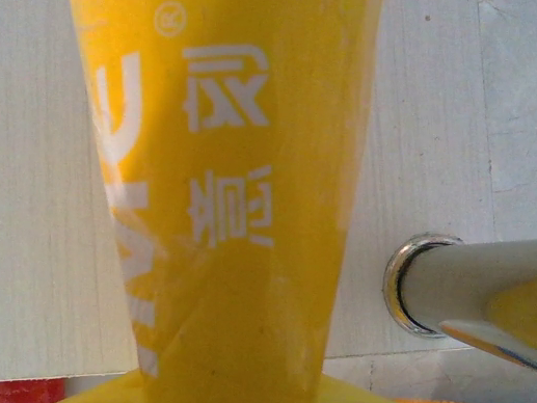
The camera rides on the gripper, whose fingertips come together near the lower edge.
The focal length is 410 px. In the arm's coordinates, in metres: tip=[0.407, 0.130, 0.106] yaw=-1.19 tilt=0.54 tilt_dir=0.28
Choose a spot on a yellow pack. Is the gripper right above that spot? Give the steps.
Yellow pack: pixel (221, 189)
Spot straight below the gripper: (222, 384)
Gap right in the picture ~ -0.003 m
Gap up in the picture ~ 0.037 m
Picture right, in the arm's axes = (cos(yaw), sin(yaw)) = (cos(-1.19), sin(-1.19)) = (0.372, -0.928)
Picture up, in the arm's axes = (-sin(yaw), cos(yaw)) = (0.928, 0.372)
Move = gap right * picture right + gap up * picture up = -0.003 * (0.372, -0.928) + 0.037 * (0.928, 0.372) = (0.033, 0.017) m
Target = tip + move = (0.407, 0.130) + (0.033, 0.017) = (0.440, 0.147) m
Length of the move = sqrt(0.033**2 + 0.017**2) = 0.037 m
Lined up (within 0.02 m)? 0.037 >= 0.02, so no
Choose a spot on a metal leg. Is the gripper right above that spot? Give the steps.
Metal leg: pixel (481, 291)
Spot straight below the gripper: (222, 384)
Gap right in the picture ~ 0.057 m
Gap up in the picture ~ 0.021 m
Picture right, in the arm's axes = (cos(yaw), sin(yaw)) = (cos(-1.19), sin(-1.19)) = (0.372, -0.928)
Picture up, in the arm's axes = (-sin(yaw), cos(yaw)) = (0.928, 0.372)
Move = gap right * picture right + gap up * picture up = 0.057 * (0.372, -0.928) + 0.021 * (0.928, 0.372) = (0.041, -0.045) m
Target = tip + move = (0.407, 0.130) + (0.041, -0.045) = (0.448, 0.085) m
Length of the move = sqrt(0.041**2 + (-0.045)**2) = 0.061 m
Lined up (within 0.02 m)? 0.061 >= 0.02, so no
